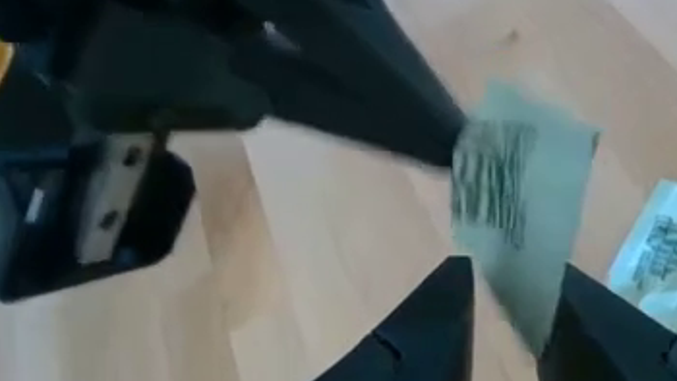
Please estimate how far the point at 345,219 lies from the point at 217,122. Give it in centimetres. Best guess: 21.7cm.
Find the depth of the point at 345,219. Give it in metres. 0.360m.
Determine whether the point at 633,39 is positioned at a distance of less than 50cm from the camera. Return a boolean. True
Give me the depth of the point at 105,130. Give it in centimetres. 14.8cm.
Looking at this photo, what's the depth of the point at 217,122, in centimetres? Roughly 14.7cm from the viewpoint.
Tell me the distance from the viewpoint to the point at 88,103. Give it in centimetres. The camera is 14.3cm from the point at 88,103.
